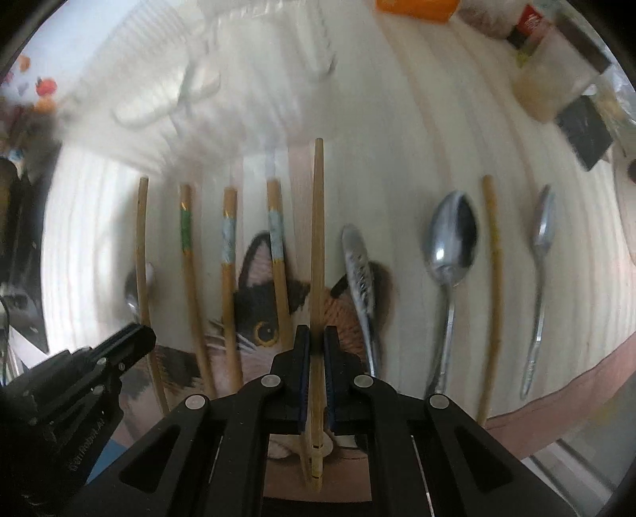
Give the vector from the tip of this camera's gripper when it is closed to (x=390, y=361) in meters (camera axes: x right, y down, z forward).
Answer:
(0.043, 0.021, 0.010)

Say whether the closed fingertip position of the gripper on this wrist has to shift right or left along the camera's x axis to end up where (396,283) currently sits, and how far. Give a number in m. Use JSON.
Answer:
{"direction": "right", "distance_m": 0.044}

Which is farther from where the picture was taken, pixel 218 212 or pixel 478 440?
pixel 218 212

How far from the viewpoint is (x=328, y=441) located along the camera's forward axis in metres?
0.14

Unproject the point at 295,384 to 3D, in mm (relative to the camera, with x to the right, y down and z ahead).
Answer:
(-8, 40, 78)

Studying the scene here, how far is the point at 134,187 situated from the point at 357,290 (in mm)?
205

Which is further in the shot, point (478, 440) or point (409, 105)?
point (409, 105)

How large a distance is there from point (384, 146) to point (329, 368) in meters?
0.13

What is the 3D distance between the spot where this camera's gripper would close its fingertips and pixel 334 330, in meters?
0.02

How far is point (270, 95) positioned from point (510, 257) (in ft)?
0.69

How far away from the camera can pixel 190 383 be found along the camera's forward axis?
0.15 m

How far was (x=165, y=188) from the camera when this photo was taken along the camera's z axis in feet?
0.52

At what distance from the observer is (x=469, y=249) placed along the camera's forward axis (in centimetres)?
12.5

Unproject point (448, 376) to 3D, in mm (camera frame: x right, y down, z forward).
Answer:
(86, 71, 135)

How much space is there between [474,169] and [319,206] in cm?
11.1

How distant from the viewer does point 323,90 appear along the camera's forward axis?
0.15 m

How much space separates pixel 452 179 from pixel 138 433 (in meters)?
0.37

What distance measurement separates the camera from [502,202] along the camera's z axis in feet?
0.43

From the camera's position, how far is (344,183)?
0.14 meters

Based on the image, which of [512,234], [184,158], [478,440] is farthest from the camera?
[184,158]

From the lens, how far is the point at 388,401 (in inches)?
2.58

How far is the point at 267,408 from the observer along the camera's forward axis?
6.7 cm

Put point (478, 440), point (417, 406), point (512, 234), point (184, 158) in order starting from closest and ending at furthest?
point (478, 440)
point (417, 406)
point (512, 234)
point (184, 158)

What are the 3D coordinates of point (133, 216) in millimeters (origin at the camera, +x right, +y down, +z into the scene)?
(-159, -44, 163)

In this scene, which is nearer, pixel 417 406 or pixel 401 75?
pixel 417 406

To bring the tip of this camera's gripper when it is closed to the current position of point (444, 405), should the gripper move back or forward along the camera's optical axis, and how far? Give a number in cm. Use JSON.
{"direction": "back", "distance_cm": 6.8}

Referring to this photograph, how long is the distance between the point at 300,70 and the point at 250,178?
0.337 feet
